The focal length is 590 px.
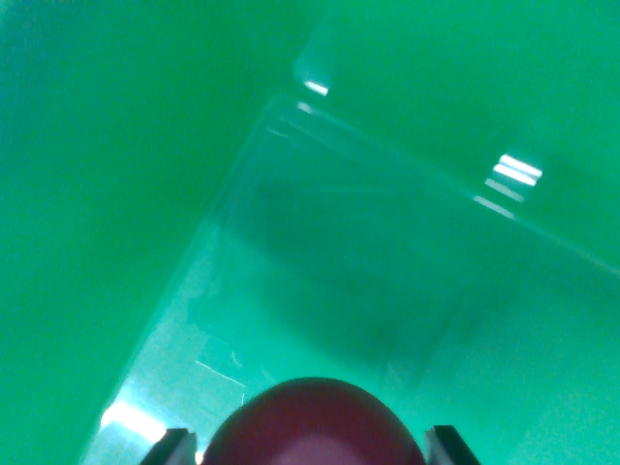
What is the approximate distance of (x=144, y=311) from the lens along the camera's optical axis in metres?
0.205

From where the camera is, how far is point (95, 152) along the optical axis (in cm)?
12.5

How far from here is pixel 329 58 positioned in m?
0.179

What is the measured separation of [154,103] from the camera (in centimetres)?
13.7

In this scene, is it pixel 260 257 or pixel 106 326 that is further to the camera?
pixel 260 257

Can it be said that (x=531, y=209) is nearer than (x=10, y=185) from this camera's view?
No

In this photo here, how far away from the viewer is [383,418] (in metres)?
0.122

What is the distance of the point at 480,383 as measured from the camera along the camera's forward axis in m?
0.215

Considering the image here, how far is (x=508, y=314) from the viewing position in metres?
0.214

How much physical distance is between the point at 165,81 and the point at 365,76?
0.066m

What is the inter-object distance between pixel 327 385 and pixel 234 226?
3.79 inches

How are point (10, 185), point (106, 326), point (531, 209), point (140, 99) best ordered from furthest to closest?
1. point (531, 209)
2. point (106, 326)
3. point (140, 99)
4. point (10, 185)

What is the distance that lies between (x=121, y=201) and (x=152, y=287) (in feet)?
0.196

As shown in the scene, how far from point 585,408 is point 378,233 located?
0.322ft

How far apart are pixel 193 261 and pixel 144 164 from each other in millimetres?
69

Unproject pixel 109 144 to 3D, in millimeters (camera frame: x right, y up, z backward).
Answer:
(-44, 20, -128)

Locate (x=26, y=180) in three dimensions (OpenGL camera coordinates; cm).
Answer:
(-5.2, 1.1, -10.9)

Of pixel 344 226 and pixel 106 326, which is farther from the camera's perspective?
pixel 344 226

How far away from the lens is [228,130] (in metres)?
0.190

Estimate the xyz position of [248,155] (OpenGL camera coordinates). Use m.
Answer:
(-0.023, 0.030, -0.210)

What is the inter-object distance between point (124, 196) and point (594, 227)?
0.489ft

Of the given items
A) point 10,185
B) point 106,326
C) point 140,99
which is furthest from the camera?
point 106,326

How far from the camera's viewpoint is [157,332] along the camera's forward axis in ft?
0.700
